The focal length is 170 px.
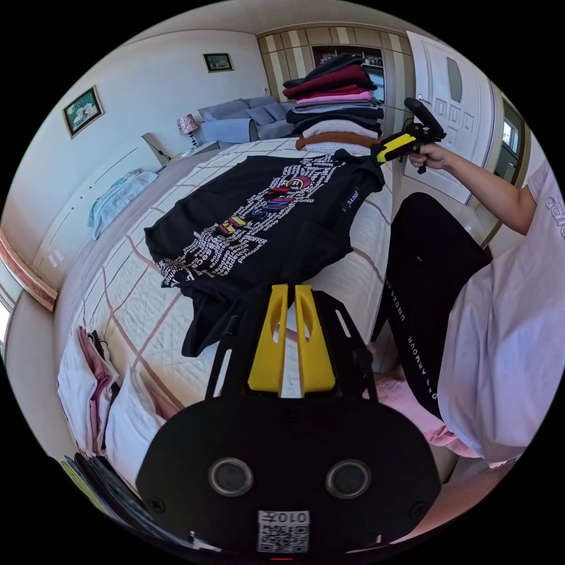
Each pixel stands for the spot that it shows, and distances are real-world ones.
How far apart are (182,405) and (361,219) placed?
51.2 cm

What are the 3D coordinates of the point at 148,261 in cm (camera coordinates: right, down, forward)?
(-41.9, -8.6, 39.7)

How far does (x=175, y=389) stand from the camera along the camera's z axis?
8.34 inches

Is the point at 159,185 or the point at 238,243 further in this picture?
the point at 159,185

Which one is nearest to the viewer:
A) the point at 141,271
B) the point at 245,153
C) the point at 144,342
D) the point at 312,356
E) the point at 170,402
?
the point at 312,356

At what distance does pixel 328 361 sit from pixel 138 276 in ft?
1.801

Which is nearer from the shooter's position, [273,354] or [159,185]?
[273,354]

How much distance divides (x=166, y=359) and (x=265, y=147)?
1053mm

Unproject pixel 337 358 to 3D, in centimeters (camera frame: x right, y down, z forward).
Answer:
(2.4, 3.2, 7.0)

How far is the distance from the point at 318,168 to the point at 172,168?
4.805 feet

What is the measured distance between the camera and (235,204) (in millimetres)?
429

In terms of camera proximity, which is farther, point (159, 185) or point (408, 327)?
point (159, 185)

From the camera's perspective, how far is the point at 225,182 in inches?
20.86

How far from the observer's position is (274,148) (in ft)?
2.259

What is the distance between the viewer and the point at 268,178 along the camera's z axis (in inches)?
18.90

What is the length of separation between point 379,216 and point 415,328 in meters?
0.283

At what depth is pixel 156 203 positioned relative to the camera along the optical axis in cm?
64.8

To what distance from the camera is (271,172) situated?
1.641 ft

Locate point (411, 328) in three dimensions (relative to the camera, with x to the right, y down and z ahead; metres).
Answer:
(0.285, 0.088, 0.303)

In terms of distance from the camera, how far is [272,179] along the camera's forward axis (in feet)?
1.541

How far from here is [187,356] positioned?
0.727ft

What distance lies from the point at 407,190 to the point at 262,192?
1.869 metres

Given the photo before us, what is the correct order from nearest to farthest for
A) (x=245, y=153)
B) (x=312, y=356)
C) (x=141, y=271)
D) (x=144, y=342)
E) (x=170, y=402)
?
(x=312, y=356) < (x=170, y=402) < (x=144, y=342) < (x=141, y=271) < (x=245, y=153)
